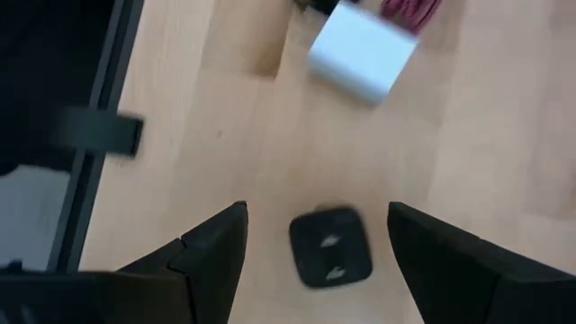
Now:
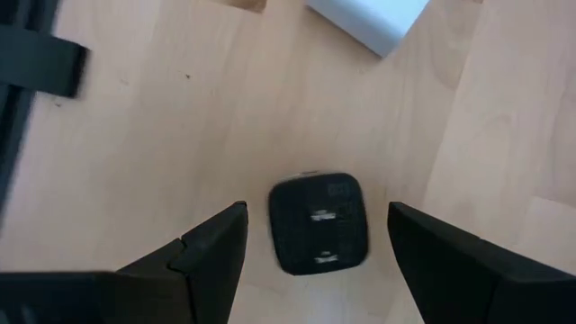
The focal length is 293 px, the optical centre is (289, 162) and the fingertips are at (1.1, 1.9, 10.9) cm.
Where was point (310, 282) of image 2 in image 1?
[327, 295]
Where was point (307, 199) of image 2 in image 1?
[319, 227]
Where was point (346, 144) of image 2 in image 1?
[351, 179]
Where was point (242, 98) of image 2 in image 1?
[264, 147]
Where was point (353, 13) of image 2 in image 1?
[347, 77]
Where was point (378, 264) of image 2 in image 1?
[384, 278]
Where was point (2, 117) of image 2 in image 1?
[77, 183]
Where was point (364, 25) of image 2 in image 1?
[357, 85]
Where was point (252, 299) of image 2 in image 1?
[279, 310]
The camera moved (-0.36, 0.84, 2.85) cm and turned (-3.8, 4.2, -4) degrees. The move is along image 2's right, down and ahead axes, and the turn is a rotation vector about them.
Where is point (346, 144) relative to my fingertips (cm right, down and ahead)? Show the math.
Match in image 1: (351, 179)
Lens distortion: small
Corrected for the turn = (351, 179) rotated by (3.8, -4.2, 4) degrees = (328, 163)
Shift in y = 163 - 144 = 19 px
Pixels from centre = 163 - 162 = 1 px
Depth = (focal length * move down - pixels from centre * move ahead) / shift = (293 * 0.84 - 1 * 2.85) / 19 = (246.12 - 2.85) / 19 = 243.27 / 19 = 12.8 cm
Right of the camera = (x - centre x) * depth / focal length = (346 - 289) * 12.8 / 293 = 2.5 cm
Down from the camera = (y - centre y) * depth / focal length = (144 - 162) * 12.8 / 293 = -0.8 cm
From the fingertips = (right, down, depth) - fingertips = (2.5, -0.8, 12.8) - (1.1, 1.9, 10.9) = (1.4, -2.7, 1.9) cm
Between the fingers? no
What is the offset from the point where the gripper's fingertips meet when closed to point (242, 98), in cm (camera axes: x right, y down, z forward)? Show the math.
Match in image 1: (264, 147)
Lens distortion: small
Corrected for the turn = (264, 147) rotated by (3.8, -4.2, 4) degrees = (244, 125)
Shift in y = 125 - 98 = 27 px
Pixels from centre = 125 - 162 = -37 px
Depth = (focal length * move down - pixels from centre * move ahead) / shift = (293 * 0.84 - (-37) * 2.85) / 27 = (246.12 - (-105.45)) / 27 = 351.57 / 27 = 13.0 cm
Right of the camera = (x - centre x) * depth / focal length = (242 - 289) * 13.0 / 293 = -2.1 cm
Down from the camera = (y - centre y) * depth / focal length = (98 - 162) * 13.0 / 293 = -2.8 cm
From the fingertips = (right, down, depth) - fingertips = (-2.1, -2.8, 13.0) - (1.1, 1.9, 10.9) = (-3.2, -4.7, 2.1) cm
Between the fingers? no
